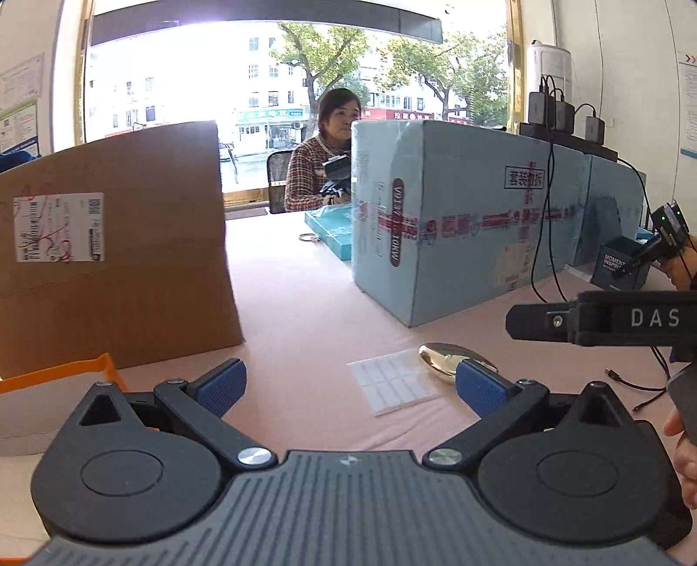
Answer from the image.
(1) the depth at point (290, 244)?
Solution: Point (290, 244) lies at roughly 775 mm from the camera.
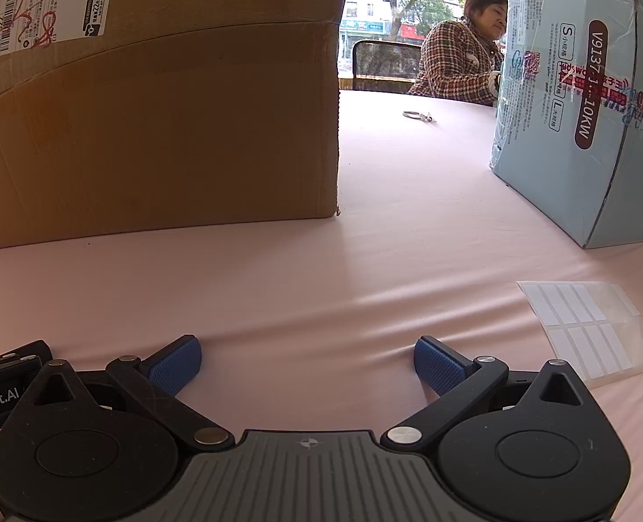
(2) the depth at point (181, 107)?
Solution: Point (181, 107) lies at roughly 177 mm from the camera.
